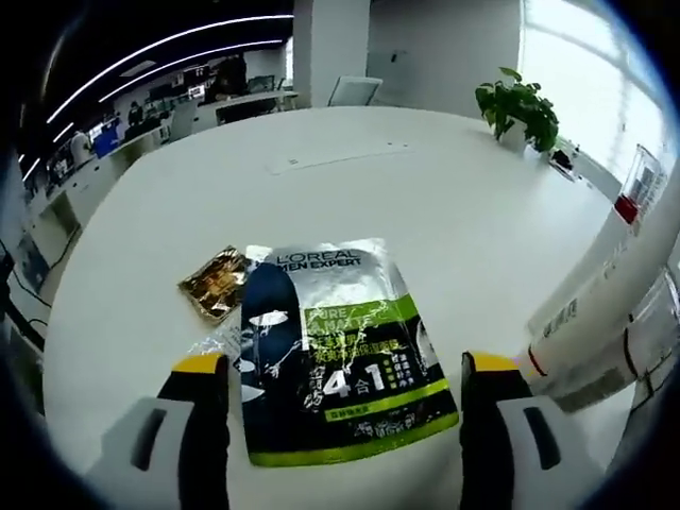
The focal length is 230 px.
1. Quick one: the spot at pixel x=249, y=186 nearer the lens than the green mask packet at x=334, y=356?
no
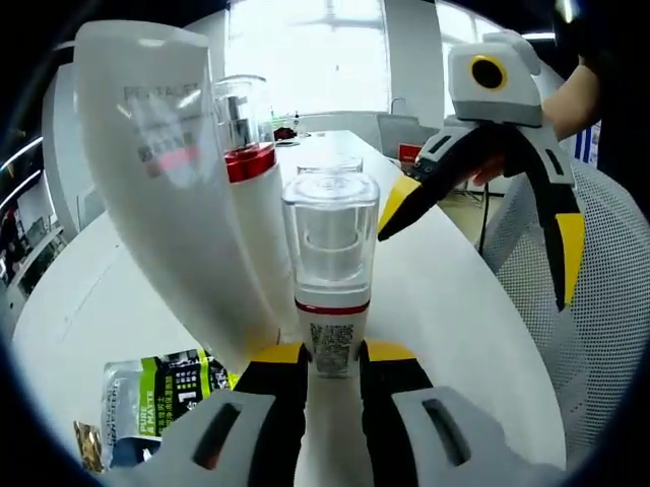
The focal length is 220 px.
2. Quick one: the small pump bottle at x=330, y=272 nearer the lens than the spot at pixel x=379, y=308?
yes
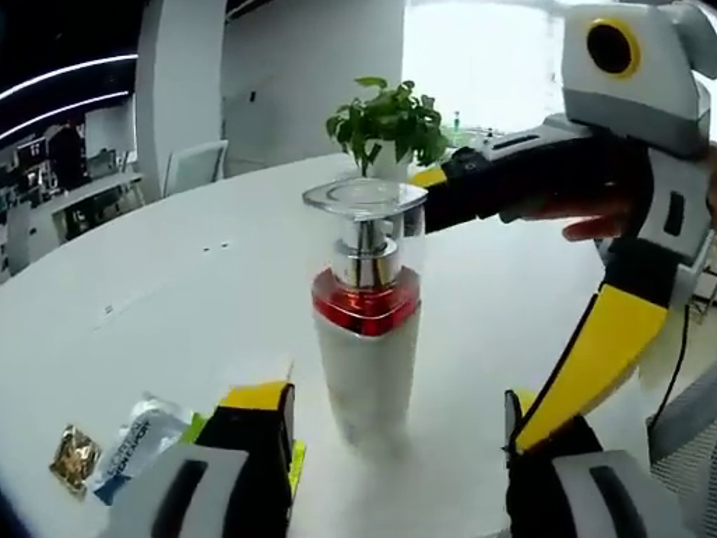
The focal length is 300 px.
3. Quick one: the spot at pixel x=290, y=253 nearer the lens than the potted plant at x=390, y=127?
yes
